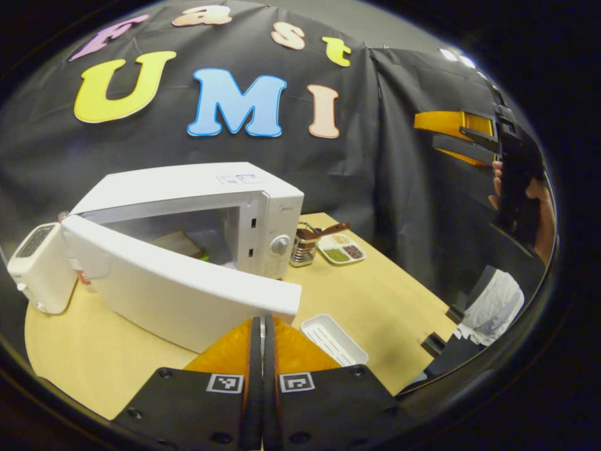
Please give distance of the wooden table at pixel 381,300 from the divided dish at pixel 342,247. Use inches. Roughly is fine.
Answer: 10in
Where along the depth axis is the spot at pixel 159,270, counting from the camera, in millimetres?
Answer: It's 127mm away.
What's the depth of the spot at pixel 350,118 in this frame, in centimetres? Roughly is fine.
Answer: The camera is 86cm from the spot at pixel 350,118.
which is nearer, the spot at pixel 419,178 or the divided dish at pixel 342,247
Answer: I'd say the divided dish at pixel 342,247.
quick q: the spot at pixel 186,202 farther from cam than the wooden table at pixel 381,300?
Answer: no
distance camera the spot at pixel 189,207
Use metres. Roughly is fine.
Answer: Maybe 0.29m.
